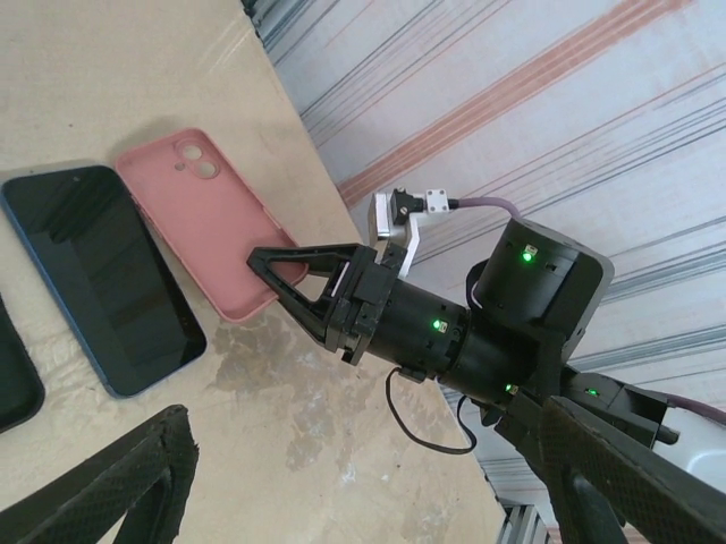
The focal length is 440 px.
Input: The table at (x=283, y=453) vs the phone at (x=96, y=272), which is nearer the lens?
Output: phone
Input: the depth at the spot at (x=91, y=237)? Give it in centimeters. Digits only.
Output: 28.0
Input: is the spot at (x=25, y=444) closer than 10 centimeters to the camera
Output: No.
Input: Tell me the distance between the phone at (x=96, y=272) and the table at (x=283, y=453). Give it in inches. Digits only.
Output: 7.2
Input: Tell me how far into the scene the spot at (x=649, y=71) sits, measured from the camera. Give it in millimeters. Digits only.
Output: 378
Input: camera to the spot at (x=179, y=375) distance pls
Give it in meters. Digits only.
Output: 0.298
